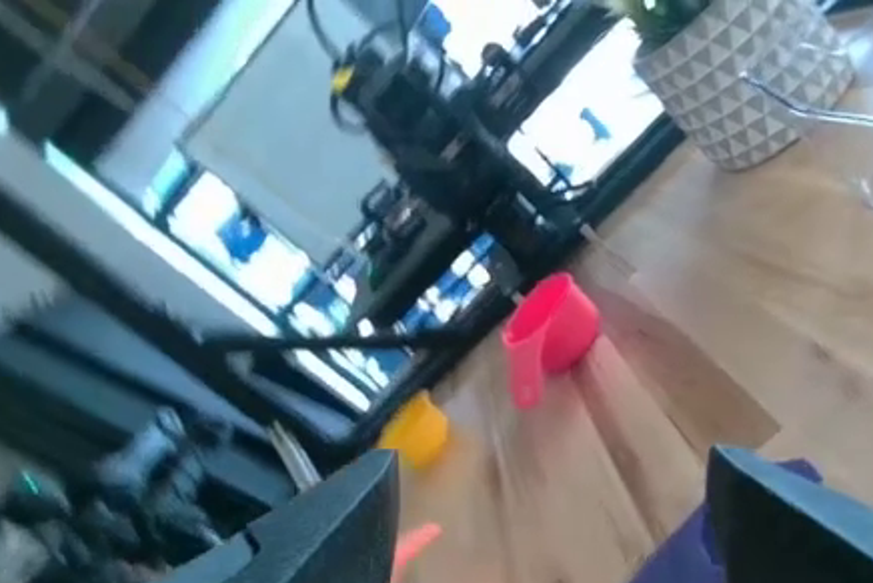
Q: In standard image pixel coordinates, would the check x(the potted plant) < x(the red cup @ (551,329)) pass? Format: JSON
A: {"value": "no"}
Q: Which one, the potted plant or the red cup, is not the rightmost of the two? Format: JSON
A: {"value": "the red cup"}
